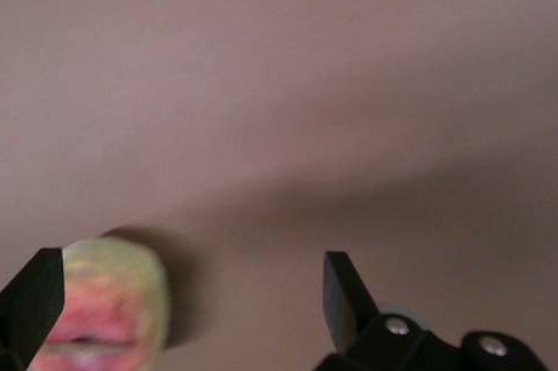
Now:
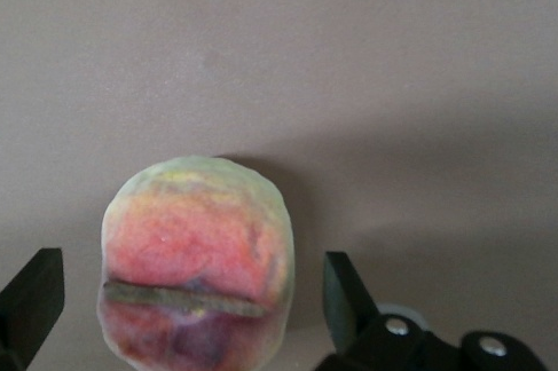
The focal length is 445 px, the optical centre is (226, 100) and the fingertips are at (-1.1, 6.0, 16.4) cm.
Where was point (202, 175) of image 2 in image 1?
[89, 261]
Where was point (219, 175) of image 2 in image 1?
[101, 260]
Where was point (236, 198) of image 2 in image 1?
[111, 277]
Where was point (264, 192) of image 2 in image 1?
[135, 267]
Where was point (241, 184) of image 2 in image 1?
[116, 265]
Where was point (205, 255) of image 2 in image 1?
[90, 319]
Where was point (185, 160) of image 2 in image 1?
[81, 247]
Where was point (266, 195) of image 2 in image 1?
[137, 268]
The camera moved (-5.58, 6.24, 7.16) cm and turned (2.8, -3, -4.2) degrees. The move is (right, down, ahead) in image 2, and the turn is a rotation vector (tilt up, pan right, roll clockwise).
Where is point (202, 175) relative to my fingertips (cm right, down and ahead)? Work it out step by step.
Match in image 1: (89, 261)
Lens distortion: small
Without the rotation = (89, 261) rotated by (-2.8, 3, 4.2) degrees = (100, 274)
Shift in x = 100 − 202 = -102 px
Pixels from centre = 100 − 226 = -126 px
Depth = (focal length × move right − pixels from centre × move ahead) ÷ shift = (445 × (-5.58) − (-126) × 7.16) ÷ (-102) = (-2483.1 − (-902.16)) ÷ (-102) = -1580.94 ÷ (-102) = 15.5 cm
Right of the camera = (x − centre x) × depth ÷ focal length = (202 − 226) × 15.5 ÷ 445 = -0.8 cm
Down from the camera = (y − centre y) × depth ÷ focal length = (175 − 100) × 15.5 ÷ 445 = 2.6 cm
Offset = (right, down, depth) − fingertips = (-0.8, 2.6, 15.5) − (-1.1, 6.0, 16.4) = (0.3, -3.4, -0.9) cm
Between the fingers? no
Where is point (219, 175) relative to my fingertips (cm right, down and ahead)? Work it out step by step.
Match in image 1: (101, 260)
Lens distortion: small
Without the rotation = (101, 260) rotated by (-2.8, 3, 4.2) degrees = (112, 274)
Shift in x = 112 − 219 = -107 px
Pixels from centre = 112 − 226 = -114 px
Depth = (focal length × move right − pixels from centre × move ahead) ÷ shift = (445 × (-5.58) − (-114) × 7.16) ÷ (-107) = (-2483.1 − (-816.24)) ÷ (-107) = -1666.86 ÷ (-107) = 15.6 cm
Right of the camera = (x − centre x) × depth ÷ focal length = (219 − 226) × 15.6 ÷ 445 = -0.2 cm
Down from the camera = (y − centre y) × depth ÷ focal length = (175 − 100) × 15.6 ÷ 445 = 2.6 cm
Offset = (right, down, depth) − fingertips = (-0.2, 2.6, 15.6) − (-1.1, 6.0, 16.4) = (0.9, -3.4, -0.8) cm
Between the fingers? no
